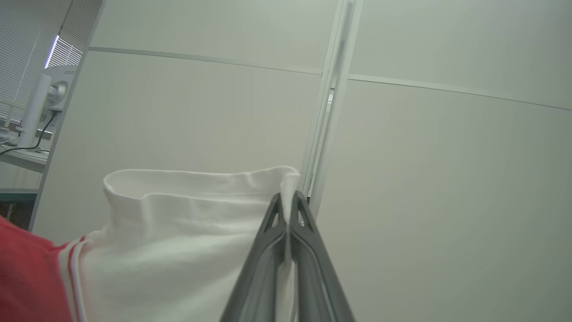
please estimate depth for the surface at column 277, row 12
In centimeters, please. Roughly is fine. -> About 76 cm.
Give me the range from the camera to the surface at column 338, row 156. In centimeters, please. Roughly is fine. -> 66 cm.
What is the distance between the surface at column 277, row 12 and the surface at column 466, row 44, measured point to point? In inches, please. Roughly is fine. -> My estimate is 24 in.
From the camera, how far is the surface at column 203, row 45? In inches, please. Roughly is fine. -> Somewhere near 31 in.
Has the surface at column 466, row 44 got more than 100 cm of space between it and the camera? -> No.
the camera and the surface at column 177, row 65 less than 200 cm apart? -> Yes.
